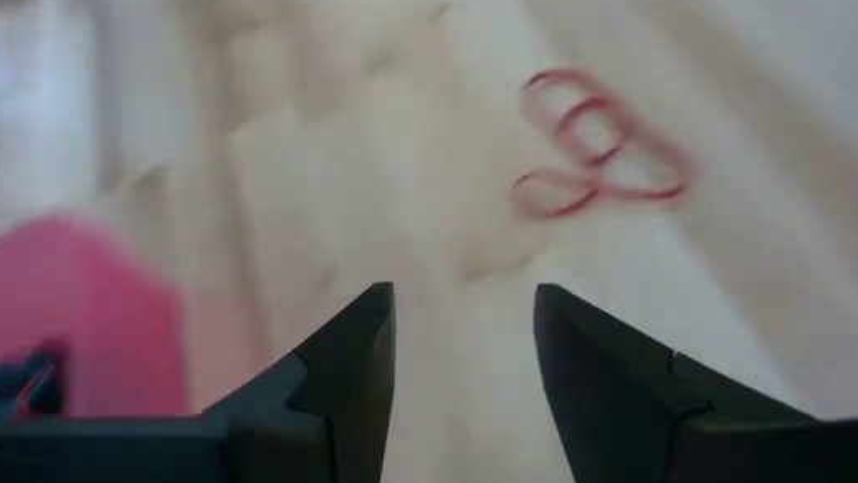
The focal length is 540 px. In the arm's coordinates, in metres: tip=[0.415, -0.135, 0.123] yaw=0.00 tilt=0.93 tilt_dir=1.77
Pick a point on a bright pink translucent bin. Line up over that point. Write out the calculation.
Bright pink translucent bin: pixel (47, 285)
Going straight down, the gripper lands at: (522, 413)
Offset right in the image: about -0.212 m
Offset up in the image: about 0.061 m
Image right, in the arm's axes = (cos(yaw), sin(yaw)) = (cos(0.00), sin(0.00)) = (1.000, 0.000)
Image up, in the arm's axes = (-sin(yaw), cos(yaw)) = (0.000, 1.000)
Move = offset right * image right + offset up * image up = -0.212 * (1.000, 0.000) + 0.061 * (0.000, 1.000) = (-0.212, 0.061) m
Target = tip + move = (0.415, -0.135) + (-0.212, 0.061) = (0.203, -0.074) m
Length of the move = sqrt((-0.212)^2 + 0.061^2) = 0.221 m
Already lined up (within 0.02 m)? 0.221 >= 0.02, so no
